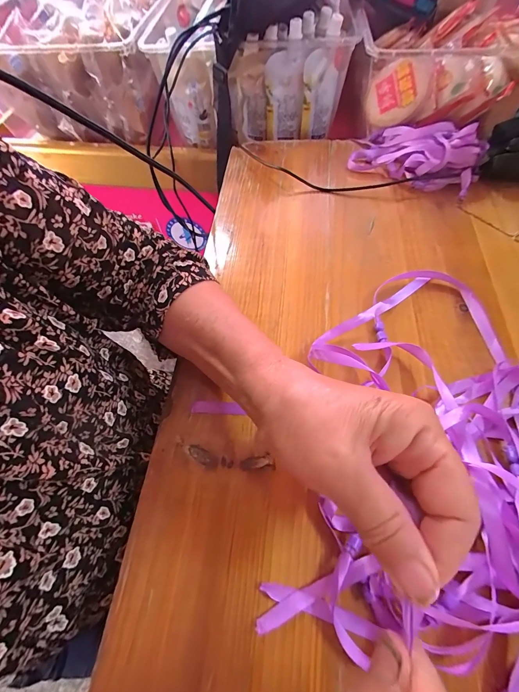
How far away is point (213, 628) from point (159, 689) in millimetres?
41

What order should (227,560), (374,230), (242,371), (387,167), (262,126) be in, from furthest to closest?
(262,126) > (387,167) > (374,230) > (227,560) > (242,371)

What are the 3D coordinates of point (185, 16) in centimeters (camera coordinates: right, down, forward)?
(-12.2, -54.3, 49.8)

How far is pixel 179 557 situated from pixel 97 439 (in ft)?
0.348

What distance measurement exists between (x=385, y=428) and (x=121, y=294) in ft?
0.752

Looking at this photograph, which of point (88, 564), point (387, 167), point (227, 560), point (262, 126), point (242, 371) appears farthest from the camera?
point (262, 126)

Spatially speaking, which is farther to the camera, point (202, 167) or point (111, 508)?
point (202, 167)

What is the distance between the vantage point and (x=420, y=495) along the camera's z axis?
0.131m

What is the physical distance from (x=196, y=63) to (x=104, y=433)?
49.7 centimetres

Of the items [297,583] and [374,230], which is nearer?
[297,583]

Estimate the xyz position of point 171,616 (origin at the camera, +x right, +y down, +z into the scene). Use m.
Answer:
(-0.057, 0.176, 0.197)

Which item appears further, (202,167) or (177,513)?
(202,167)

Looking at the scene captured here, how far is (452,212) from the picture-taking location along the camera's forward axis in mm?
361

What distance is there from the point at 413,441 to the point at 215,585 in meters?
0.170

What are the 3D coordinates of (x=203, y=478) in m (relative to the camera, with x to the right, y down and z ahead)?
(-0.044, 0.103, 0.235)

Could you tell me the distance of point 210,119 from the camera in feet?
1.578

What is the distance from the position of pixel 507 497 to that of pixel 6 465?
0.314 metres

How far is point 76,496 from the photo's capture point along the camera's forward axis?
222 mm

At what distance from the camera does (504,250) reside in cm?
33.0

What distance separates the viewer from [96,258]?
22.6 cm

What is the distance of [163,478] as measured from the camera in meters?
0.238

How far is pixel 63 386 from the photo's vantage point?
0.205 meters

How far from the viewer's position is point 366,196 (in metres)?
0.387
